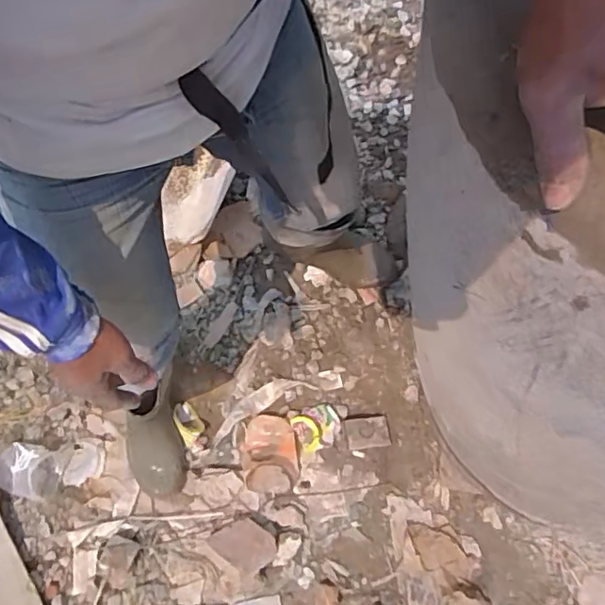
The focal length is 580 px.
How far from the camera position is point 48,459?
3.519 feet

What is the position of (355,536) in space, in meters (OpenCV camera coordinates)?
(0.097, 0.447, 1.106)

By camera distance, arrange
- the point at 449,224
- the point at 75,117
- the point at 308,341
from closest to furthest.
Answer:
the point at 75,117 → the point at 449,224 → the point at 308,341

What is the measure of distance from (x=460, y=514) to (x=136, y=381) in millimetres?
834

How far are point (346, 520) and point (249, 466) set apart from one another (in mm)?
212

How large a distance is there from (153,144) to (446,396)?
0.498m

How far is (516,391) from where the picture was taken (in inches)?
20.74

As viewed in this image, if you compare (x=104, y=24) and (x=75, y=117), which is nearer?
(x=104, y=24)

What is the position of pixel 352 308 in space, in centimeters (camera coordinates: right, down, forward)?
(10.2, 1.4, 124.7)

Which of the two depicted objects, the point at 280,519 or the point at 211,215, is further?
the point at 211,215

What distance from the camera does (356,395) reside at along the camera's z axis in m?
1.204

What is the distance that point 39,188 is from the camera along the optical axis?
488 mm

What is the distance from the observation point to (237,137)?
48.9cm

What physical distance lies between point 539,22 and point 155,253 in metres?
0.482

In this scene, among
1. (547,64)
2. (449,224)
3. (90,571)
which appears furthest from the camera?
(90,571)

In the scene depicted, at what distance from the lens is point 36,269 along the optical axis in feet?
1.414

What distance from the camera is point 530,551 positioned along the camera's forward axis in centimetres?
112.1

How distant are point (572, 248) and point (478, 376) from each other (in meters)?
0.269

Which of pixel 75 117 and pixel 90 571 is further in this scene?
pixel 90 571

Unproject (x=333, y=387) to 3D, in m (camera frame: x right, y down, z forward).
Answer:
(0.058, 0.176, 1.194)

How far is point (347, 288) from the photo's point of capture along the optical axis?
4.092 feet

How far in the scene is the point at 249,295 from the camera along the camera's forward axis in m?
1.244

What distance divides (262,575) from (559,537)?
56.2 cm
